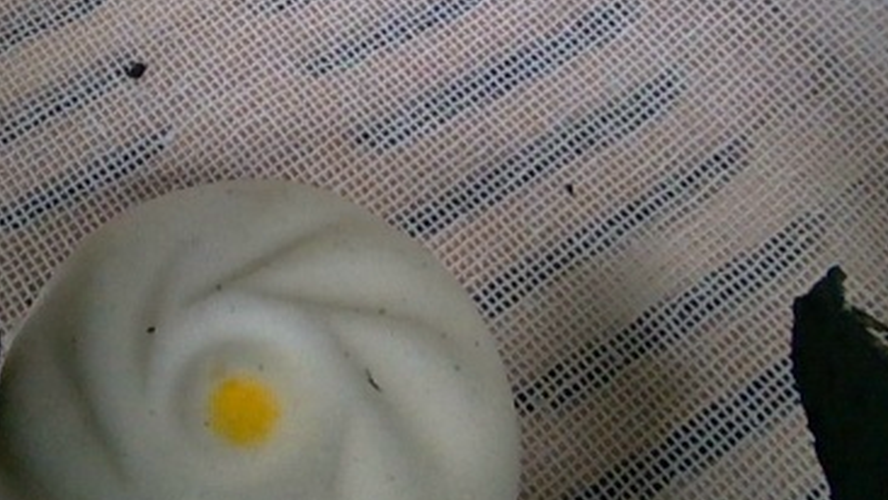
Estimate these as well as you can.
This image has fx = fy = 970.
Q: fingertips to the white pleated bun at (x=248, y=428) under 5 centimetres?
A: Yes.
